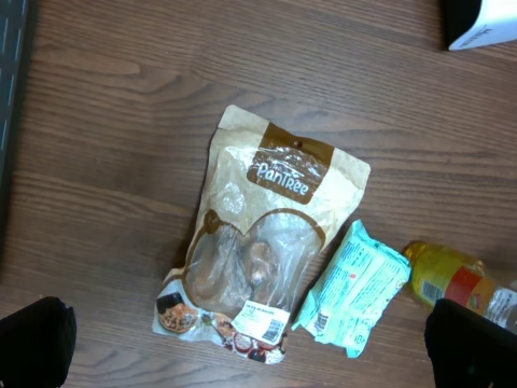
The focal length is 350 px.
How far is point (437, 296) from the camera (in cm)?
30.5
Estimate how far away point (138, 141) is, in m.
0.34
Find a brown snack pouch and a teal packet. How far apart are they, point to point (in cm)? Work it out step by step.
Brown snack pouch: at (285, 183), depth ≈ 33.2 cm
Teal packet: at (364, 276), depth ≈ 33.6 cm
Difference across the image ≈ 11.7 cm
Depth difference = 33.6 − 33.2 = 0.4 cm
Total distance = √(difference across the image² + depth difference²) = √(11.7² + 0.4²) = 11.7 cm
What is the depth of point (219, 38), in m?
0.33
